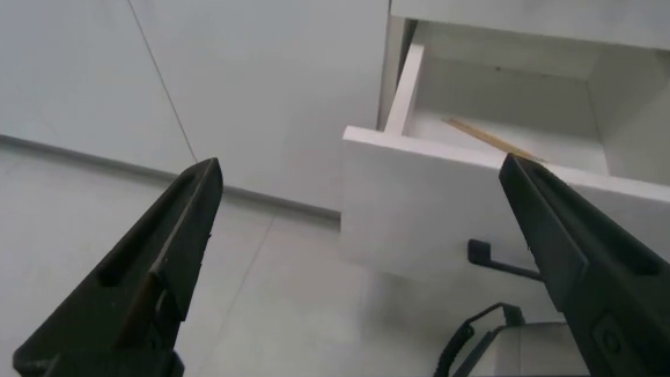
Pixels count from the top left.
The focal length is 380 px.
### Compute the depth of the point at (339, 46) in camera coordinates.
Roughly 20.4 in from the viewpoint.

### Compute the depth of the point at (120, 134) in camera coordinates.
Roughly 31.6 in from the viewpoint.

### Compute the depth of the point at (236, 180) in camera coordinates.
Roughly 32.1 in from the viewpoint.

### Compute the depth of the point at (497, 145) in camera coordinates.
Roughly 22.0 in from the viewpoint.

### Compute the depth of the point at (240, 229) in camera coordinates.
Roughly 35.4 in from the viewpoint.

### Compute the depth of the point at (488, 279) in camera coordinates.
Roughly 16.4 in from the viewpoint.

